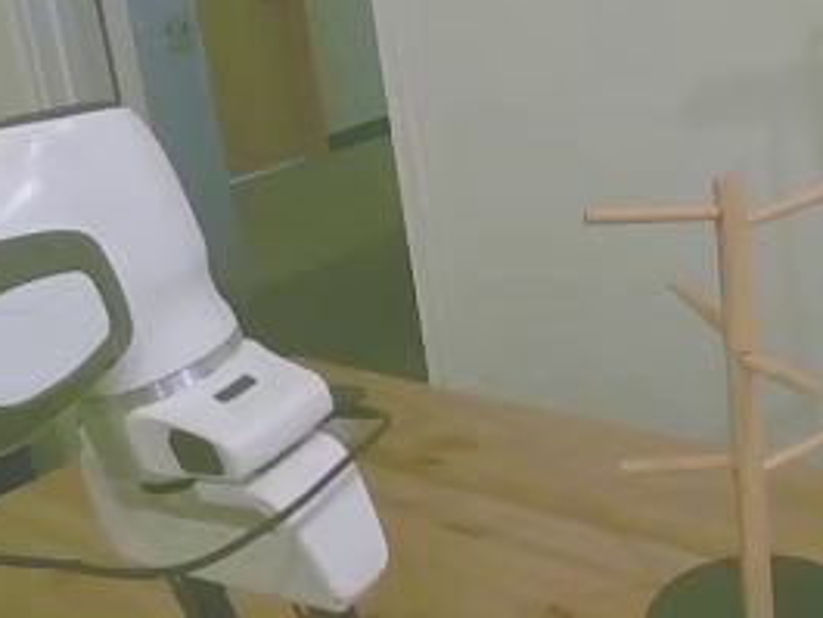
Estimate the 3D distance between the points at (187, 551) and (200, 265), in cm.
16.0
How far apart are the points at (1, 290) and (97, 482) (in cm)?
21.0
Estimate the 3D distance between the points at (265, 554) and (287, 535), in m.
0.028
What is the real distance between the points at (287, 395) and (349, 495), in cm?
5.5
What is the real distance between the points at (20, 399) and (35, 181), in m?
0.096
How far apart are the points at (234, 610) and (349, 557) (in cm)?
15.4
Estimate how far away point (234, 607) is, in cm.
68.2
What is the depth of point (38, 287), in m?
0.506
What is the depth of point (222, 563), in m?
0.618
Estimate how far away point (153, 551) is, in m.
0.660
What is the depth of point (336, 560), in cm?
55.9
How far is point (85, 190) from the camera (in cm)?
54.3
